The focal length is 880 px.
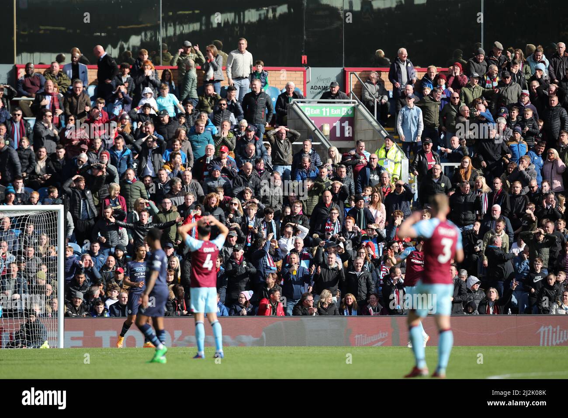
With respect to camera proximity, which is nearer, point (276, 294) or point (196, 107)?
point (276, 294)

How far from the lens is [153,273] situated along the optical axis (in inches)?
445

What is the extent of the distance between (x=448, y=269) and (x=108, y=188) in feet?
32.6

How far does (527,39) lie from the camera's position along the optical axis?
2627 centimetres

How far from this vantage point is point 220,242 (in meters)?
11.8

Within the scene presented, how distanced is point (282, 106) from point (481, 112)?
16.0 feet

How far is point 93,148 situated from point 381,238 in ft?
21.4

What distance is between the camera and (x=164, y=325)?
54.3 feet

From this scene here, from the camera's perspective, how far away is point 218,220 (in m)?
17.4

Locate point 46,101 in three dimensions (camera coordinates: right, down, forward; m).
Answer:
(-5.49, -2.48, 20.34)

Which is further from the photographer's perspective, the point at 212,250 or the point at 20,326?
the point at 20,326

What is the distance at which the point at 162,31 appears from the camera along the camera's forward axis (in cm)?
2498

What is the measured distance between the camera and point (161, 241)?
17281 mm

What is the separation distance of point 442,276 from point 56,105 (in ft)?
43.8

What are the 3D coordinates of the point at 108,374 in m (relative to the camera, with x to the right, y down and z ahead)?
(-2.09, 1.97, 10.48)

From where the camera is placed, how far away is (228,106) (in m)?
21.1

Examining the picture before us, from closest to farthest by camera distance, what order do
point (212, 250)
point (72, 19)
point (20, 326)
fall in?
point (212, 250) → point (20, 326) → point (72, 19)

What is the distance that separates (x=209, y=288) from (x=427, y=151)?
977 cm

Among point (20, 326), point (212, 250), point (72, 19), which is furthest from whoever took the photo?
point (72, 19)

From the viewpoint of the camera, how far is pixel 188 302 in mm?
16703

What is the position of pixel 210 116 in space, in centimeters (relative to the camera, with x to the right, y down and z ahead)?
(-175, -223, 2112)

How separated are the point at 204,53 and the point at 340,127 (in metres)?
4.60

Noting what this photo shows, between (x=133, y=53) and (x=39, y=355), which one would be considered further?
(x=133, y=53)
